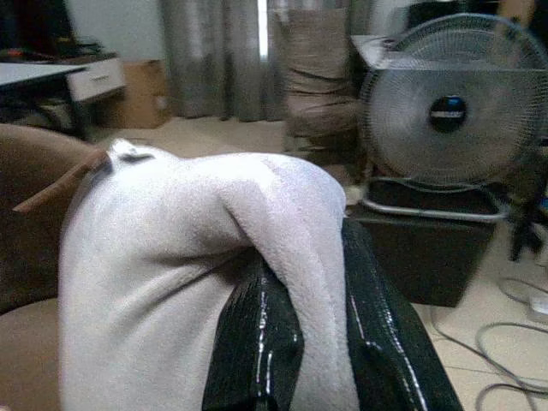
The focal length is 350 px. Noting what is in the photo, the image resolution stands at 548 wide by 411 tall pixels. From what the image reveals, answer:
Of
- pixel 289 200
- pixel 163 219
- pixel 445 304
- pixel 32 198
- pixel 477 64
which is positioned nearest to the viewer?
pixel 289 200

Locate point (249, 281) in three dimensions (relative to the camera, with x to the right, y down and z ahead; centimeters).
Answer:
(-0.6, 1.5, 7.0)

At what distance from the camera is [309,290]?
63 millimetres

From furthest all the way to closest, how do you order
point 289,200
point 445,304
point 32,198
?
1. point 445,304
2. point 32,198
3. point 289,200

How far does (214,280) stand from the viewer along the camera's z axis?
93 millimetres

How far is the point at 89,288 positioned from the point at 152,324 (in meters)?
0.033

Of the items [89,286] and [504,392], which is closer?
[89,286]

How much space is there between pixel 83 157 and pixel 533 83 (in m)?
0.994

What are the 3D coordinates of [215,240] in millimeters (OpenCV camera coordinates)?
(-15, 8, 84)

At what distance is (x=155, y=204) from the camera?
0.103 m

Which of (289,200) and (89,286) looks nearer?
(289,200)

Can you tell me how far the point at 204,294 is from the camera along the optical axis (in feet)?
0.309

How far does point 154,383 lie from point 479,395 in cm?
100.9

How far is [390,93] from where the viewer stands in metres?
0.898

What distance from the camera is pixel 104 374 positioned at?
0.338ft

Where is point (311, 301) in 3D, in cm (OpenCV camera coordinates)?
(0.6, 1.7, 6.3)

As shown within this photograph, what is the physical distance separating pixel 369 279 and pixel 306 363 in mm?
19

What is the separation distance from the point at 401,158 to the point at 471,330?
0.531 m

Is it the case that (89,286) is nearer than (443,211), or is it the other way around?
(89,286)

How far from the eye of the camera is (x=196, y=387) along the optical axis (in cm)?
9.0

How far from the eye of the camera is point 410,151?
92.9 cm

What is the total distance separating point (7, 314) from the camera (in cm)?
63.6

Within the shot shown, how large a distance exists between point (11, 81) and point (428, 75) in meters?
1.094
